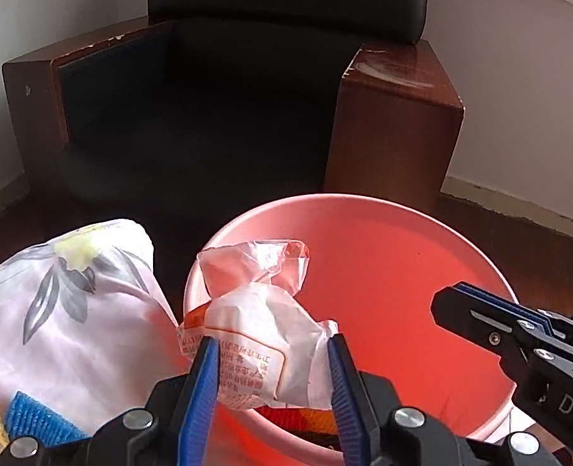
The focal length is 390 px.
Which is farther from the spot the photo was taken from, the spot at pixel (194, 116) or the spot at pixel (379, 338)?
The spot at pixel (194, 116).
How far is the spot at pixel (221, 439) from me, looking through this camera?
181 millimetres.
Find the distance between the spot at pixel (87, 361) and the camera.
216 millimetres.
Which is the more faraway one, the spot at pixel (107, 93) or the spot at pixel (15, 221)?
The spot at pixel (15, 221).
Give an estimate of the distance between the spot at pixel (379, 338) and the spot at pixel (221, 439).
219 millimetres.
